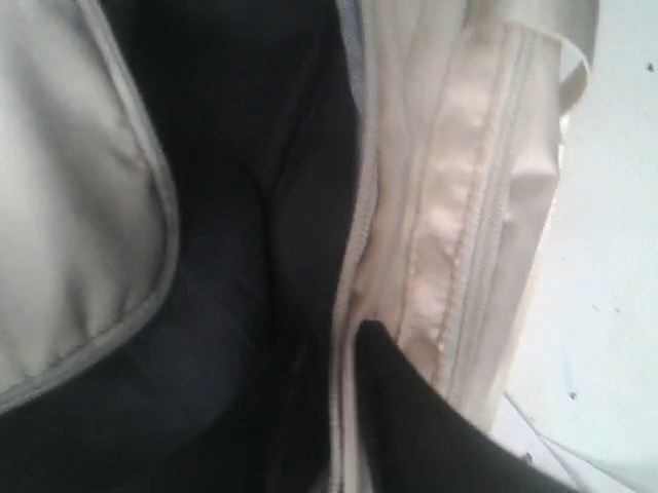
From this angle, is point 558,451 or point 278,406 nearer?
point 278,406

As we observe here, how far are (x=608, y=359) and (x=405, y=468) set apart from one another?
228 millimetres

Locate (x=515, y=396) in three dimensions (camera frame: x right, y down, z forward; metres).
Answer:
(0.096, 0.088, 0.259)

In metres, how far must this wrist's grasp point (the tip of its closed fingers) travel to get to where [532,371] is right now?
0.179

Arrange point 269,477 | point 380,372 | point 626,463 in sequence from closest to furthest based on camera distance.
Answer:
point 269,477, point 380,372, point 626,463

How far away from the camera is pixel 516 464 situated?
0.065 meters

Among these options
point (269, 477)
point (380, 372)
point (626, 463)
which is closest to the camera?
point (269, 477)

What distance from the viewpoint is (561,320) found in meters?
0.259

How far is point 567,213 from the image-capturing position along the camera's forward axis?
0.265m

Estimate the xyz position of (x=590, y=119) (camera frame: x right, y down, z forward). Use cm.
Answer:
(13.9, -5.5, 27.0)

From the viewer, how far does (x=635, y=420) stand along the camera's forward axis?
24.1 centimetres

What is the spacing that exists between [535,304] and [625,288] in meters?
0.042

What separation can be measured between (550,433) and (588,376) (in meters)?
0.034

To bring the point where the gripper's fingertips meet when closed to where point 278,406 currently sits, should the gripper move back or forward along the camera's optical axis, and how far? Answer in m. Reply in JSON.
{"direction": "back", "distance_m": 0.039}

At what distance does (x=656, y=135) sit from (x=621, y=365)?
11.7cm

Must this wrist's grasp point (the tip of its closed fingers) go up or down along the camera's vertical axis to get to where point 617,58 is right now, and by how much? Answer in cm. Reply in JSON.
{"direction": "up", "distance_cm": 12.0}

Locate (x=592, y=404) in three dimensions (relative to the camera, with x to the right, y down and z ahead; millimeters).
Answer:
(129, 88, 249)

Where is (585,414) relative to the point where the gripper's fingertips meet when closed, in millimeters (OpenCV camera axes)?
(124, 61, 129)

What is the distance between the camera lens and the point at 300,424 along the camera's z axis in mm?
89

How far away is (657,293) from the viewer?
9.63 inches

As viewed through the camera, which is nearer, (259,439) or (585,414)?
(259,439)

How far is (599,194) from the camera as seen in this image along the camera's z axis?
26.1cm

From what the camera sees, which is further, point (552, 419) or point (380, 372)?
point (552, 419)

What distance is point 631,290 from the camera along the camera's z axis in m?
0.249

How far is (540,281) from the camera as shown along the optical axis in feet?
0.869

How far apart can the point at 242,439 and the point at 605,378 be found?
235 mm

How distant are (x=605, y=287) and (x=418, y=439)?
22.1cm
